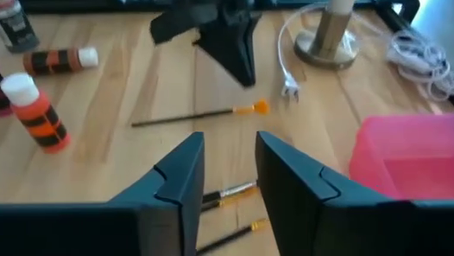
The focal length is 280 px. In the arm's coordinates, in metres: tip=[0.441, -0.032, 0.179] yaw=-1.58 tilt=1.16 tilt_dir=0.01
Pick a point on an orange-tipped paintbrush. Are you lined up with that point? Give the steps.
Orange-tipped paintbrush: pixel (261, 108)
Spot straight below the gripper: below the image
Gap right in the image: about 0.049 m
Gap up in the image: about 0.193 m
Image right, in the arm's axes = (cos(yaw), sin(yaw)) = (cos(-1.58), sin(-1.58)) = (-0.009, -1.000)
Image up, in the arm's axes = (-sin(yaw), cos(yaw)) = (1.000, -0.009)
Move = gap right * image right + gap up * image up = 0.049 * (-0.009, -1.000) + 0.193 * (1.000, -0.009) = (0.193, -0.051) m
Target = tip + move = (0.441, -0.032) + (0.193, -0.051) = (0.634, -0.083) m
Length of the move = sqrt(0.193^2 + (-0.051)^2) = 0.200 m
Lined up (within 0.02 m)? 0.200 >= 0.02, so no
